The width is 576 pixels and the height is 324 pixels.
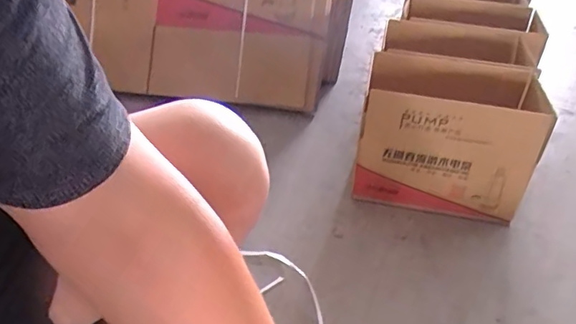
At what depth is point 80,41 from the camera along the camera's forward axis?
27.5 cm

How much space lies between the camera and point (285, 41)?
4.778ft

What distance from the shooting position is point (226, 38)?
4.912 feet

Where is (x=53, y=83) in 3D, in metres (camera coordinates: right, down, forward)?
(-0.114, -0.038, 0.247)

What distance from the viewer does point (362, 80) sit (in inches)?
66.30

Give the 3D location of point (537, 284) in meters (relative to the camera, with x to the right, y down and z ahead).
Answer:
(0.472, 0.231, 0.965)

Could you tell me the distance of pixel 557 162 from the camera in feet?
4.57

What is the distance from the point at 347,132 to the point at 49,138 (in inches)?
50.49

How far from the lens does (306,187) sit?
117.1cm

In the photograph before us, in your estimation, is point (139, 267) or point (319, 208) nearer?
point (139, 267)

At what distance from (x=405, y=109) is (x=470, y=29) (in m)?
0.48

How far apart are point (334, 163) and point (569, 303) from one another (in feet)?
2.07

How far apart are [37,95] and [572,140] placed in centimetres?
155.8

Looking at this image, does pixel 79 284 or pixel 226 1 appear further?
pixel 226 1

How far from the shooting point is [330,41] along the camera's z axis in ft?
5.30

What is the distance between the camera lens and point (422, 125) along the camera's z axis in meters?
1.02

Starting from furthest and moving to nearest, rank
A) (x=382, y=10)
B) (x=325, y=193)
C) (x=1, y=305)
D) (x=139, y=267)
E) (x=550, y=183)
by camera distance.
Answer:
(x=382, y=10)
(x=550, y=183)
(x=325, y=193)
(x=1, y=305)
(x=139, y=267)

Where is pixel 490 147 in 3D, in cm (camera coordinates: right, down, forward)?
(40.7, -3.0, 102.7)

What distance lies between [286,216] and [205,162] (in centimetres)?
68.5

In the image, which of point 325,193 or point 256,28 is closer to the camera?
point 325,193

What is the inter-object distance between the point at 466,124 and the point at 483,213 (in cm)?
22.0

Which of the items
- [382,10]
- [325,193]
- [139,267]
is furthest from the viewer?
[382,10]

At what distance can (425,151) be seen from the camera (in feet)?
3.51
